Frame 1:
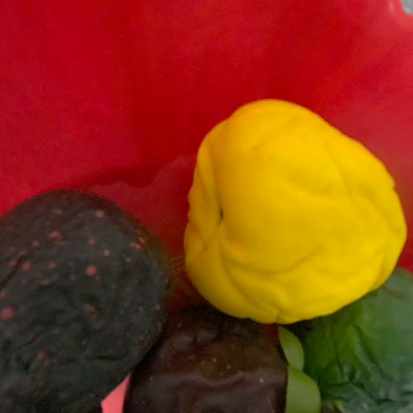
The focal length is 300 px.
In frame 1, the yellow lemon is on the right.
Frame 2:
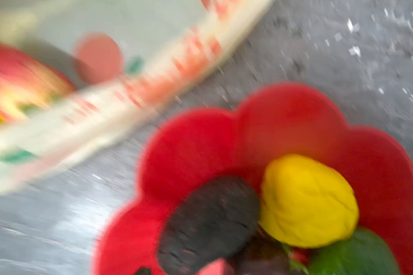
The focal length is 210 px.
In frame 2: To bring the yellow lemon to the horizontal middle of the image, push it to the left.
